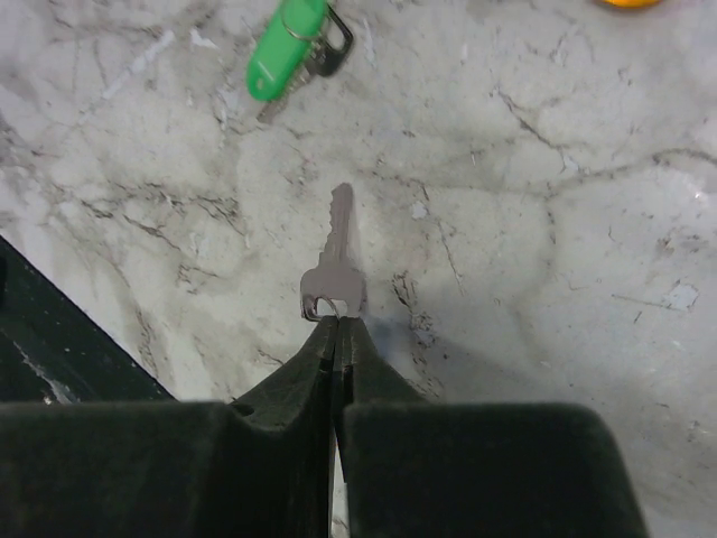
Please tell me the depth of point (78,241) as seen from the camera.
Around 0.265m
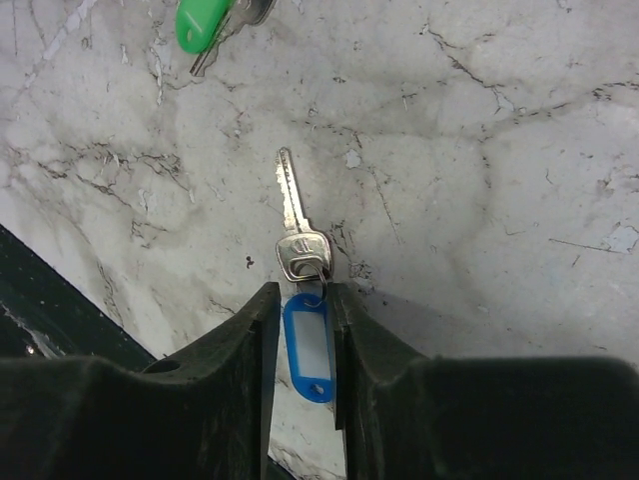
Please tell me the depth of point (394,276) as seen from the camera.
Around 0.140m
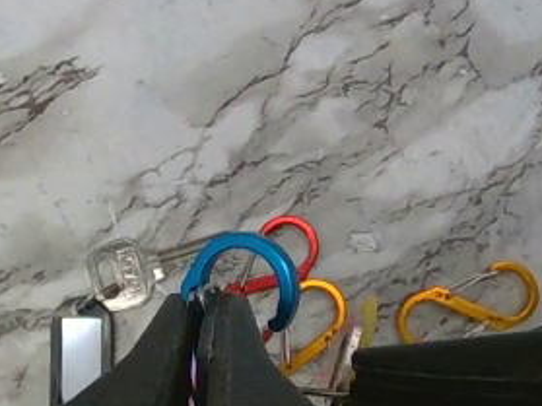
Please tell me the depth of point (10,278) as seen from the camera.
Around 0.267m
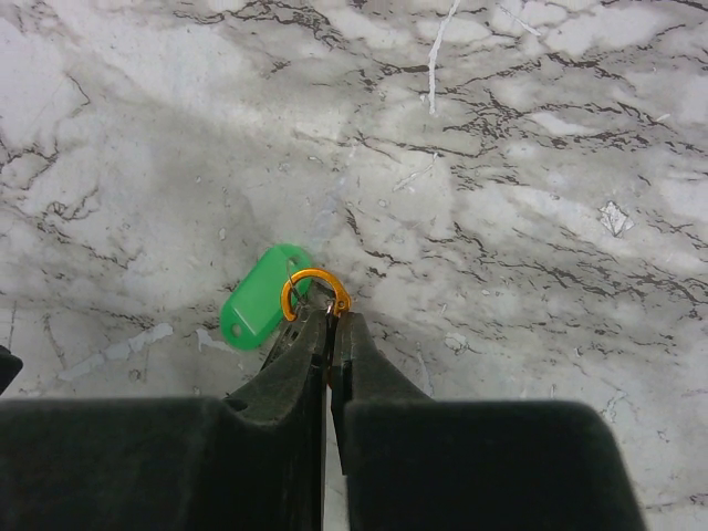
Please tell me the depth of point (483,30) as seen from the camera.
Around 0.147m
